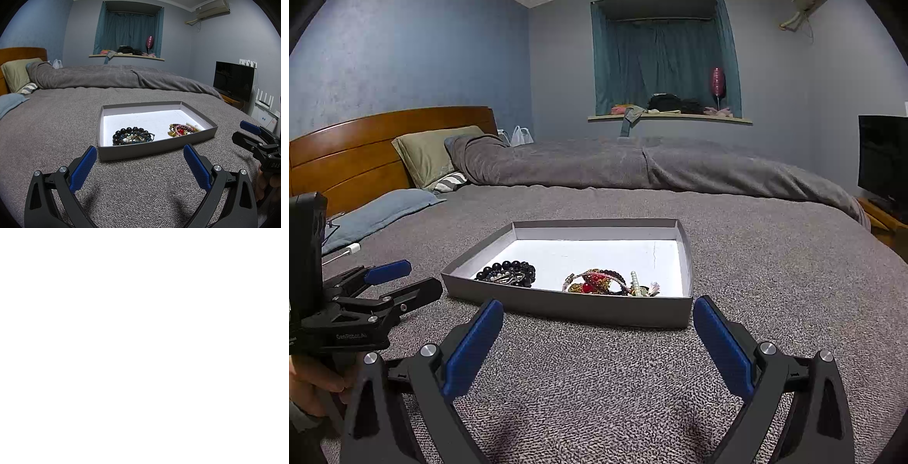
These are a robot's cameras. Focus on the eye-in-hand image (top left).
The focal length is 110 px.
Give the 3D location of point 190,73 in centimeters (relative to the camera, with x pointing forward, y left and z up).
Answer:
(224.7, -119.7, 100.7)

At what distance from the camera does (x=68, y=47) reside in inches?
61.90

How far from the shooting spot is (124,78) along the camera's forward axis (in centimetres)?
70.9

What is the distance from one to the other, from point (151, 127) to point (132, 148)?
122mm

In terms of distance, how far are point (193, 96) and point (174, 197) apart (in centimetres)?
66.5

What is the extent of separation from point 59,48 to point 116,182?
249.6 cm

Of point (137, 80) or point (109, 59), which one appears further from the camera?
point (109, 59)

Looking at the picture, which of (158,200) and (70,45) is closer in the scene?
(158,200)

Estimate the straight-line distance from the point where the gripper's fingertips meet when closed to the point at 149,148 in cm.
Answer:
6.1

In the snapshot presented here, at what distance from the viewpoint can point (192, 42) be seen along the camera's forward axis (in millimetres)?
1953

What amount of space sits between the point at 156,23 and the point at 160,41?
1.902ft

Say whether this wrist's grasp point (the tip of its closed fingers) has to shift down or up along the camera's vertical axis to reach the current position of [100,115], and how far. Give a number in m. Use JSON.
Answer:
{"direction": "up", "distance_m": 0.037}

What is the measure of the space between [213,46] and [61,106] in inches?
94.11

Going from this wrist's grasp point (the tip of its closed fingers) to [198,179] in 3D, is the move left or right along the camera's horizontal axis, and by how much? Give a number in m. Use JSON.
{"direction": "right", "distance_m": 0.048}

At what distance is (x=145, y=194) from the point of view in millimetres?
120

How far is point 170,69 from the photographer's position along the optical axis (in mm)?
2246

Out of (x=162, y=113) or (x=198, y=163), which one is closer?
(x=198, y=163)

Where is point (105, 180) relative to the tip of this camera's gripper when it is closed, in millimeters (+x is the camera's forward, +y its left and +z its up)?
(6, 52, -63)

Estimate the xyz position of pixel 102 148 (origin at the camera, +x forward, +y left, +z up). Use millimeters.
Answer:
(159, 61, -51)

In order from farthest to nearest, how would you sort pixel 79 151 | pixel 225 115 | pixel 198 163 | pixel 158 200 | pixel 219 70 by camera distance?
pixel 219 70 > pixel 225 115 > pixel 79 151 > pixel 158 200 > pixel 198 163

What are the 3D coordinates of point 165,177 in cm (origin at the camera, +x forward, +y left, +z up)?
(14.8, -3.9, -9.7)

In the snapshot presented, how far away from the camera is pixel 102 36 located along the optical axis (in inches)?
69.12

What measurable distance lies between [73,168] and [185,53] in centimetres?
277.0

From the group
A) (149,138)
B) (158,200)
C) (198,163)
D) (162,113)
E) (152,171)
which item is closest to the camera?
(198,163)

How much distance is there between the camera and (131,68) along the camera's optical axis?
3.718 ft

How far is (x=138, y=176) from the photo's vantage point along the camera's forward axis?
149 mm

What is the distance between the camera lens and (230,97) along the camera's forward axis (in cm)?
107.2
